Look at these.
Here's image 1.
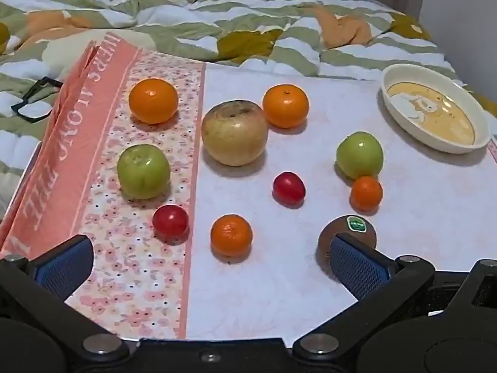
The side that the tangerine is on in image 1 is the left.
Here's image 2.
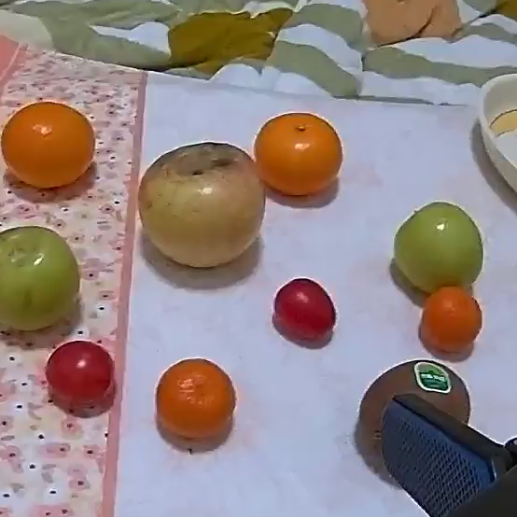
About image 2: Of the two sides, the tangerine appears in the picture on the left.
